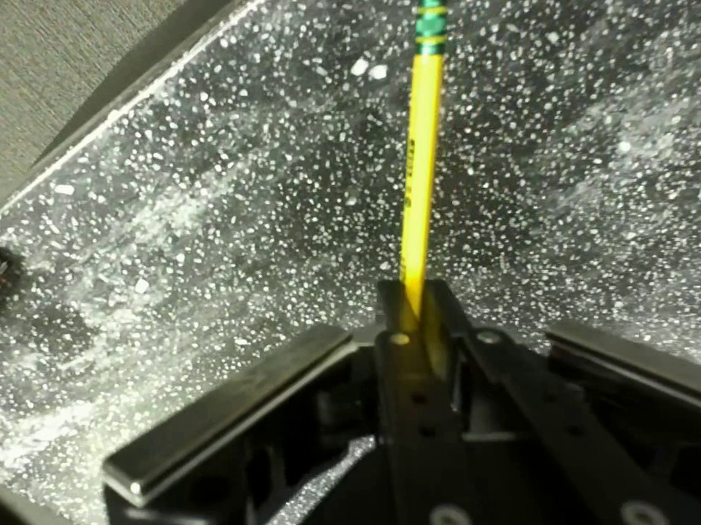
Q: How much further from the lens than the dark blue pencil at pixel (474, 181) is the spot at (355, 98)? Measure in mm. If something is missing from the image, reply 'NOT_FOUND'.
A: NOT_FOUND
Q: Please estimate how far the spot at (36, 155) lies from the thin yellow pencil at pixel (422, 146). Measure in mm. If something is missing from the image, reply 'NOT_FOUND'.
A: 1089 mm.
